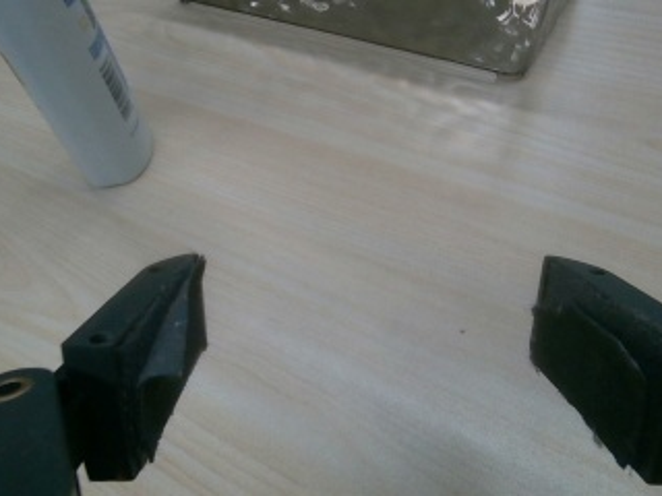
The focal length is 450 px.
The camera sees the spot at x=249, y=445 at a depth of six inches.
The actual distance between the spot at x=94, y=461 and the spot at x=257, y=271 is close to five inches.
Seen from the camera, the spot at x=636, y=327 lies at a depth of three inches.
